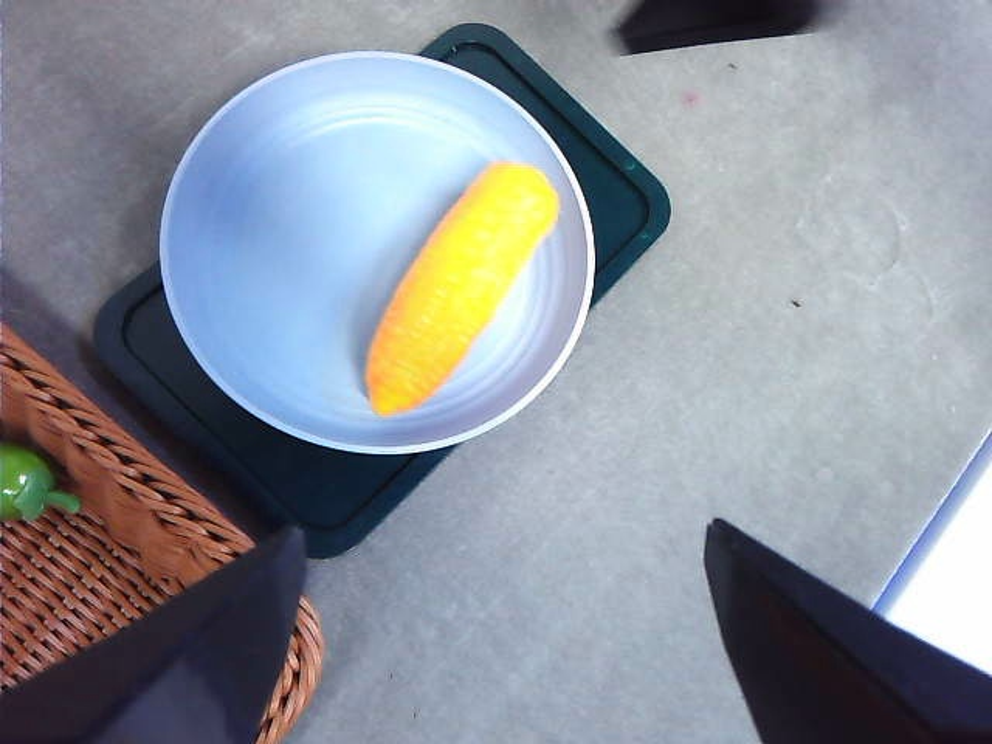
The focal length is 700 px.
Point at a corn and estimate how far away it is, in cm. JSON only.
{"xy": [462, 284], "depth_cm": 31.6}
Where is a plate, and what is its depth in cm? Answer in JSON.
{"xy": [293, 202], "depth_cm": 36.1}
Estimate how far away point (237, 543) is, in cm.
26.8
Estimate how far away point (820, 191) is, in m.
0.41
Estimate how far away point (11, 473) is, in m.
0.27
